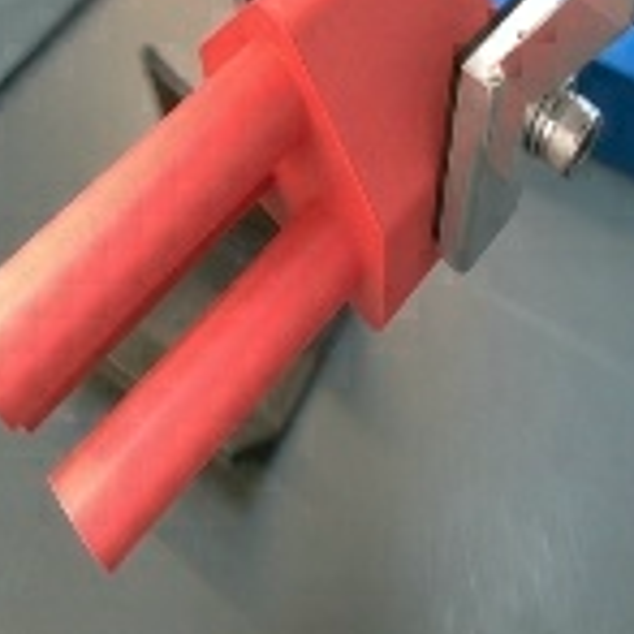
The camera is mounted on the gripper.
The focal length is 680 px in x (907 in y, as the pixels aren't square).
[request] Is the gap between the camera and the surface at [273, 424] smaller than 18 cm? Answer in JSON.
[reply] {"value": false}
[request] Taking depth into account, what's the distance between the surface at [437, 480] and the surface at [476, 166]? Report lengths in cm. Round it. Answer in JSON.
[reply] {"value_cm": 20}
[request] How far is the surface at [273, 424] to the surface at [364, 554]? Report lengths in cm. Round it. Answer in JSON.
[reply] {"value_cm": 6}
